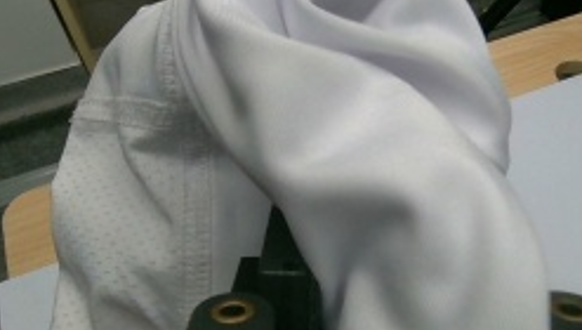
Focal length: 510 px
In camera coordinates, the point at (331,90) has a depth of 3 inches.
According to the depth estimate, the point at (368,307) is 3 inches from the camera.
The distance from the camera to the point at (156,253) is 5 inches.
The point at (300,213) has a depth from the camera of 3 inches.
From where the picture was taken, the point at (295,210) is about 3 inches away.
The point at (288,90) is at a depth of 3 inches.
